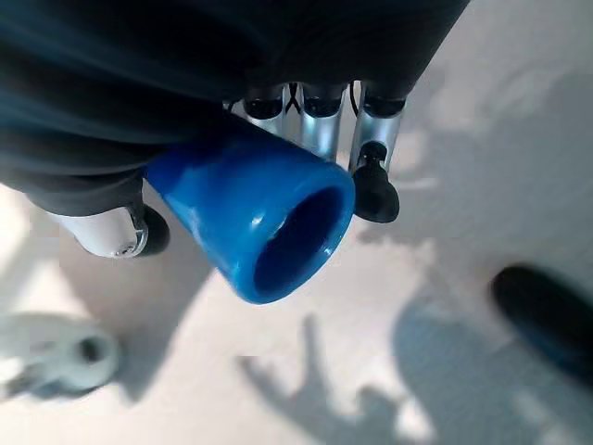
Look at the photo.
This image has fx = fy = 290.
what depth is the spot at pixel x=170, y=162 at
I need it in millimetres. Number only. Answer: 82
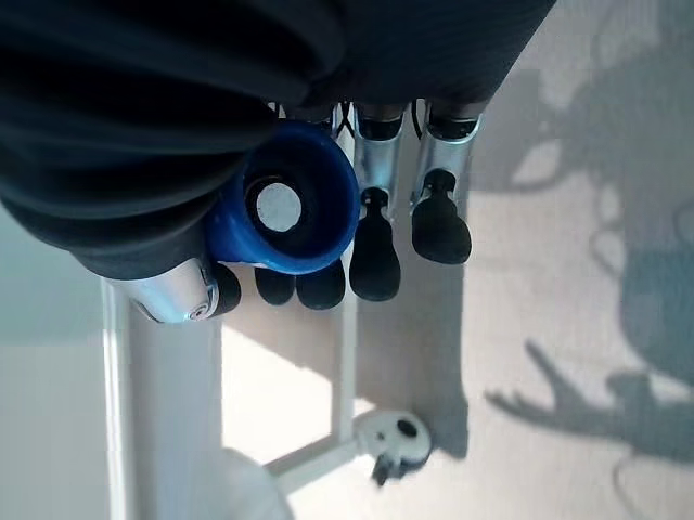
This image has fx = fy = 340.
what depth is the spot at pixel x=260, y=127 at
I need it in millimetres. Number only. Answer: 62
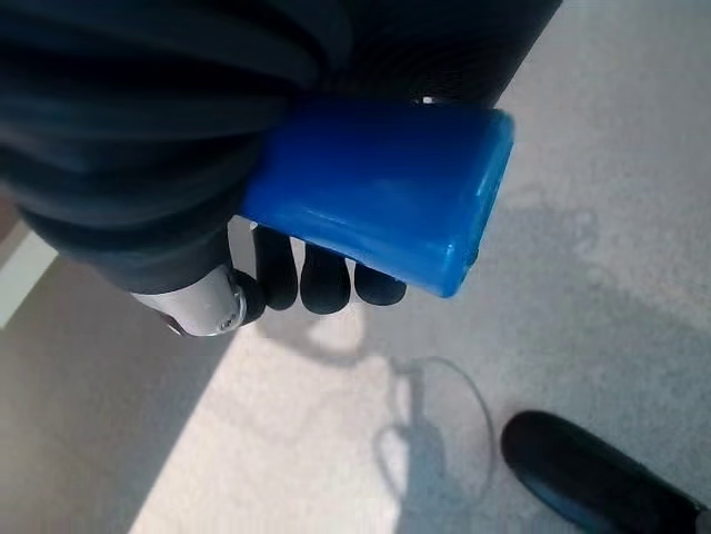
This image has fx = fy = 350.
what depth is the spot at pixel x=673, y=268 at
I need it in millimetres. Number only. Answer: 342
